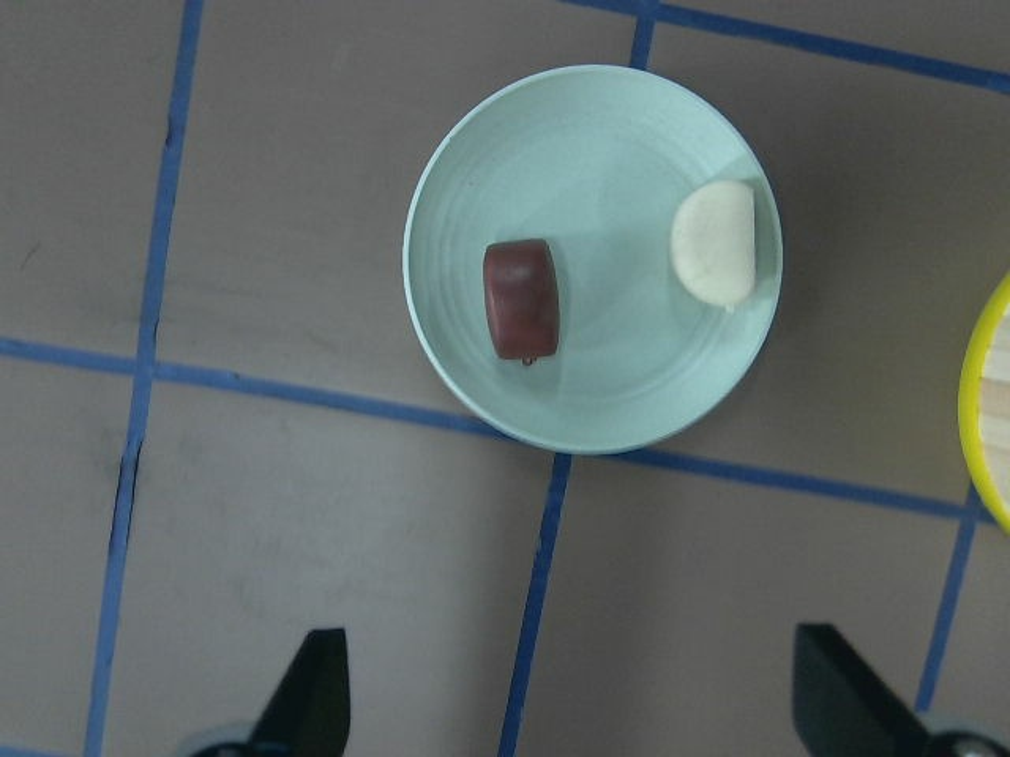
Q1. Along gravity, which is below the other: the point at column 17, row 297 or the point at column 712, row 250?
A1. the point at column 17, row 297

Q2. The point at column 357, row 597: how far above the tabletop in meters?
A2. about 0.000 metres

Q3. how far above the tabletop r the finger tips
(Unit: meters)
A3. about 0.269 metres

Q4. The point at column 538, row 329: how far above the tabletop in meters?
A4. about 0.031 metres

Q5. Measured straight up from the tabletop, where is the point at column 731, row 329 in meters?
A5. about 0.017 metres

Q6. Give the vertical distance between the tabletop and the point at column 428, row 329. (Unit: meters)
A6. about 0.025 metres

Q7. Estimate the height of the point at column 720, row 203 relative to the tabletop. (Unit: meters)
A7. about 0.025 metres

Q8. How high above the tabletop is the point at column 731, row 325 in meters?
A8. about 0.016 metres

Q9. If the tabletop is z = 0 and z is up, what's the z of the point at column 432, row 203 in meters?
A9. about 0.016 metres

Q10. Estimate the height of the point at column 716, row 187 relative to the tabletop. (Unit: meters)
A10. about 0.021 metres

